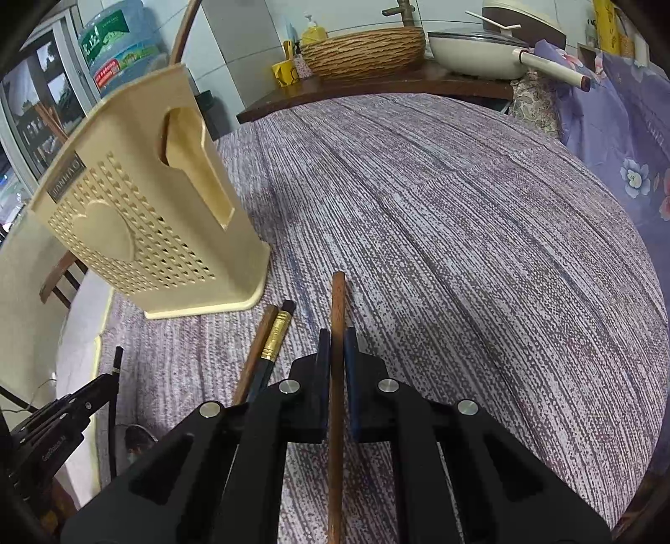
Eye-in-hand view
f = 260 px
Q1. How far off is the purple striped cloth located at (x=461, y=230) from the spot at pixel (x=318, y=201), in centimetres? Leave out the unit.
A1. 12.5

Q2. Range to the purple striped cloth located at (x=461, y=230), in centimetres? Leave out the unit.
A2. 16.7

Q3. what is distance of the brown wooden chopstick located at (x=337, y=293) to the camera
Report lengths in centimetres. Leave out the unit.
A3. 15.1

Q4. Can you tell if the spot at pixel (x=155, y=352) is closer to the camera than the spot at pixel (x=254, y=142)? Yes or no?
A4. Yes.

Q5. What's the 3D distance the brown wooden chopstick located at (x=337, y=293) to the spot at pixel (x=143, y=225), in centimetres? Leave out the unit.
A5. 11.7

Q6. From the camera, how far is the spot at pixel (x=361, y=136), in centimetres? Leave out the unit.
A6. 29.7

